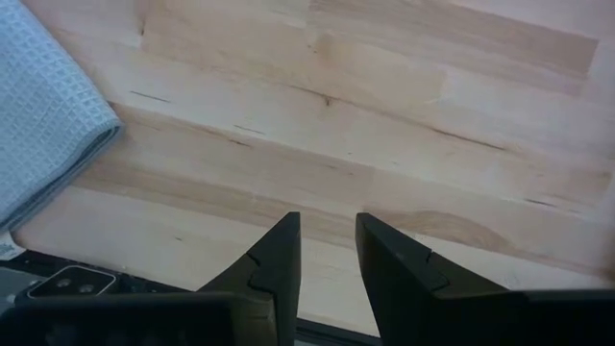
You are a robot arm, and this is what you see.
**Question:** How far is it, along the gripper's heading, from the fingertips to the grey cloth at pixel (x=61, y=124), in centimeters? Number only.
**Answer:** 13.3

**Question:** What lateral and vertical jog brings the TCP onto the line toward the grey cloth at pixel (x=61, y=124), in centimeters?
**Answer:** left by 19.4; up by 0.7

